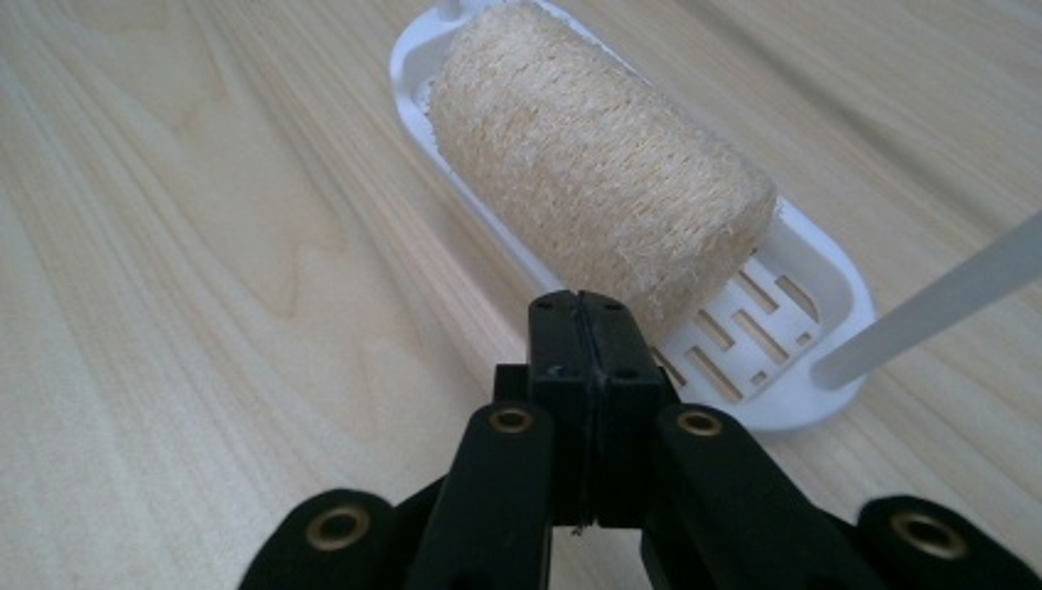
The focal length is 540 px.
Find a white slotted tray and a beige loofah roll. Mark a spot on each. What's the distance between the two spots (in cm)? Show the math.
White slotted tray: at (740, 355), depth ~ 14.0 cm
Beige loofah roll: at (620, 190), depth ~ 9.8 cm
Gap across the image ~ 5.3 cm
Depth gap = 14.0 - 9.8 = 4.2 cm
Distance = sqrt(gap across the image**2 + depth gap**2) = sqrt(5.3**2 + 4.2**2) = 6.8 cm
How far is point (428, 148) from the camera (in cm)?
16.6
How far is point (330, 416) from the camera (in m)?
0.133
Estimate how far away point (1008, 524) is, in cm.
12.5
